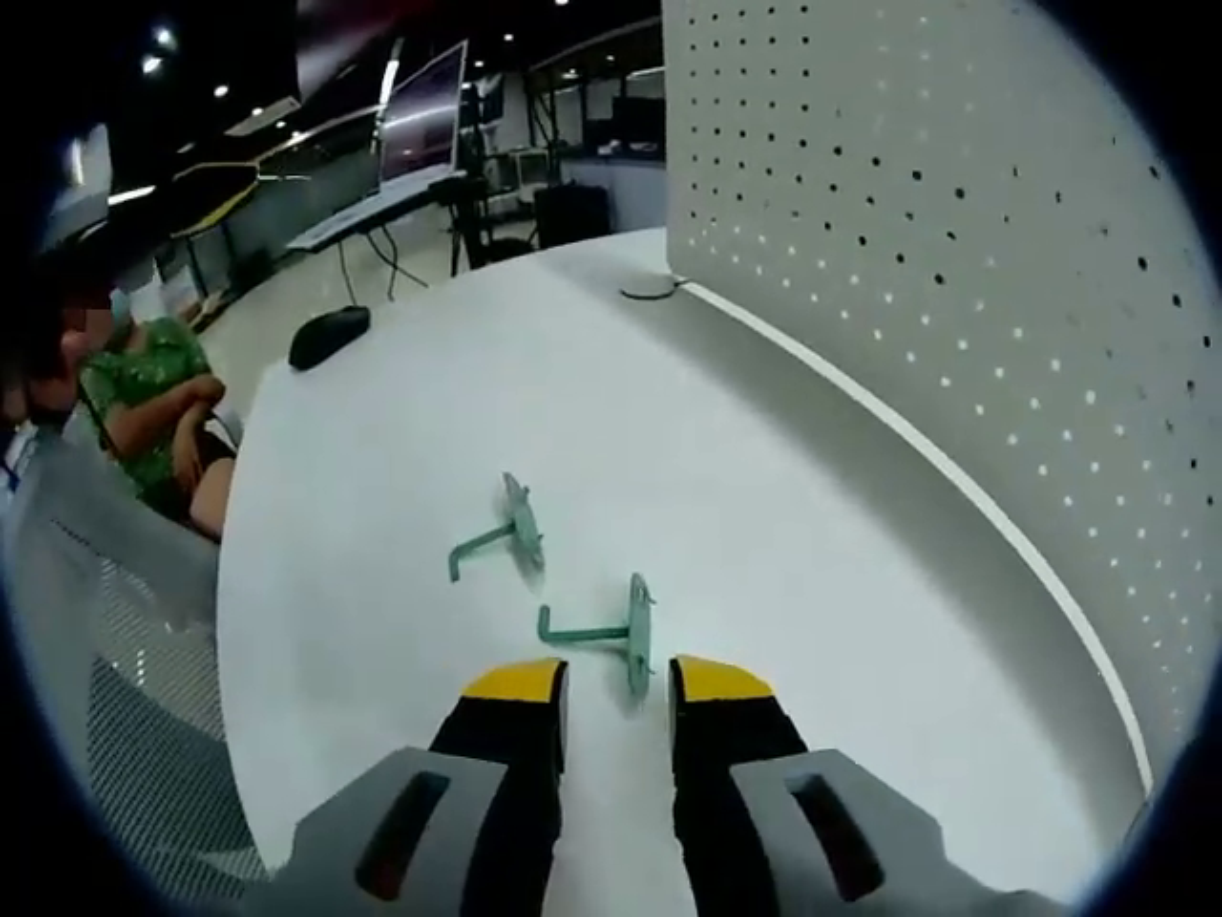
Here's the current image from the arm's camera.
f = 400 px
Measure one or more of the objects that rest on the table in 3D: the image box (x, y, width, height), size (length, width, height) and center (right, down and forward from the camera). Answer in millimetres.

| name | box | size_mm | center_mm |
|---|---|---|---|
| green metal hook | [537, 573, 118, 128] | [48, 35, 17] | [-1, 59, 136] |
| green metal hook | [449, 472, 95, 111] | [46, 39, 21] | [-52, 32, 161] |

